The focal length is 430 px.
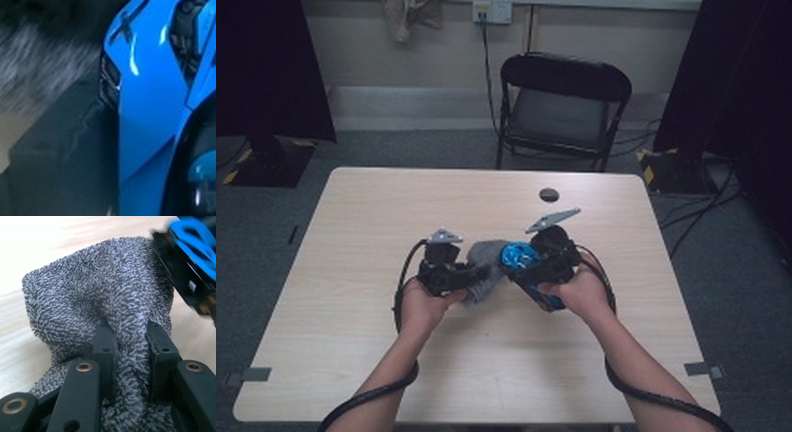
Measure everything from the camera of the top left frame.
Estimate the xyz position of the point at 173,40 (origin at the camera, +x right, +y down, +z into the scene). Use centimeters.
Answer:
(1.1, -1.2, 7.3)

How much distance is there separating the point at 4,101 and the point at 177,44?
0.084 metres

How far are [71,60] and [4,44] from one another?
0.063ft

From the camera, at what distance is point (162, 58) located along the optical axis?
73 millimetres

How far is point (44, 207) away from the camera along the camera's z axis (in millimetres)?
68

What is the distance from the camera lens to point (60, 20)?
0.131 m

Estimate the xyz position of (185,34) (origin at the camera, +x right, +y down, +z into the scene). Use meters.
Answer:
(0.013, -0.013, 0.073)

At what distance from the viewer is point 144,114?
0.073 meters

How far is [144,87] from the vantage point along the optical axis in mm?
73

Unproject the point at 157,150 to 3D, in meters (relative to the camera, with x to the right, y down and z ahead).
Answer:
(0.008, 0.007, 0.071)

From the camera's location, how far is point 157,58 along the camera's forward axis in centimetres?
7.3

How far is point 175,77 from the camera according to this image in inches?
2.82

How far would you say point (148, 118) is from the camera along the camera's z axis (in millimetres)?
72

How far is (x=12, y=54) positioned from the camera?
13.7 centimetres
